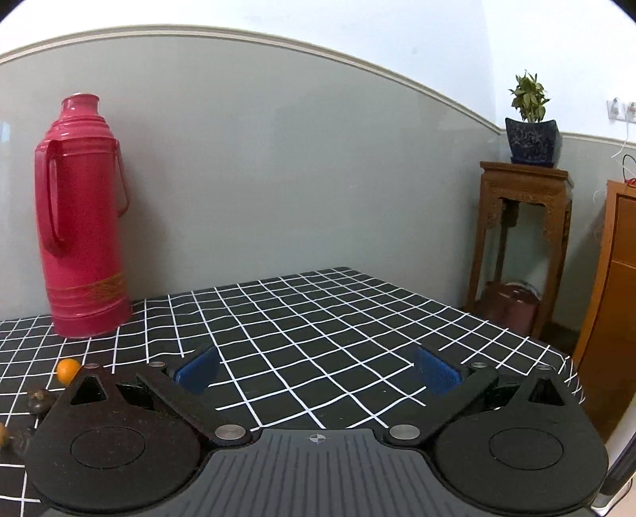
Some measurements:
Query: Is it the surface at (141, 153) or the surface at (464, 273) that's closer to the camera?
Result: the surface at (141, 153)
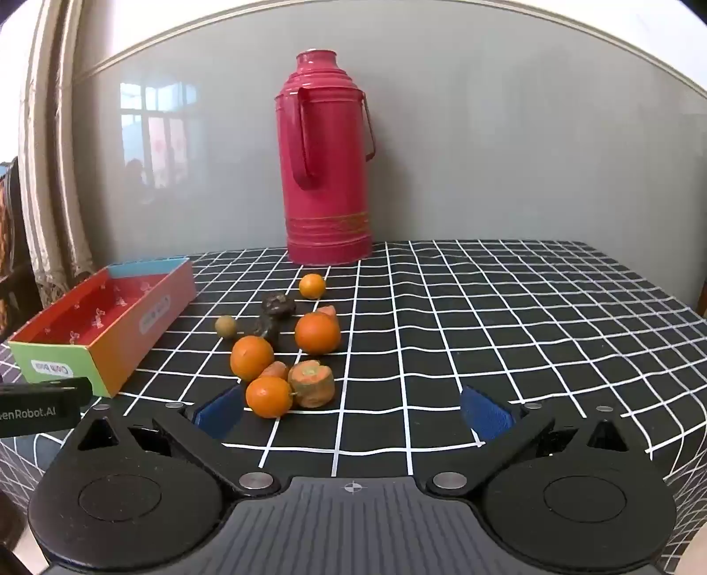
Query: Is it the surface at (309, 55) or the surface at (464, 192) that's closer to the camera?
Result: the surface at (309, 55)
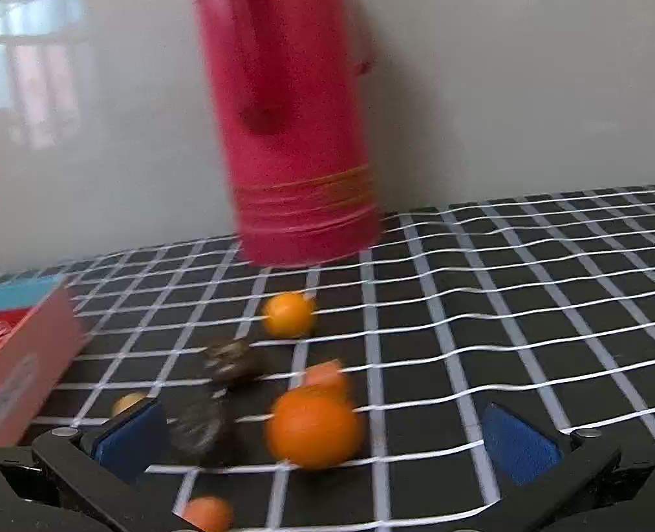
Query: Is it the surface at (632, 459) or the surface at (356, 418) that's closer to the camera?
Result: the surface at (632, 459)
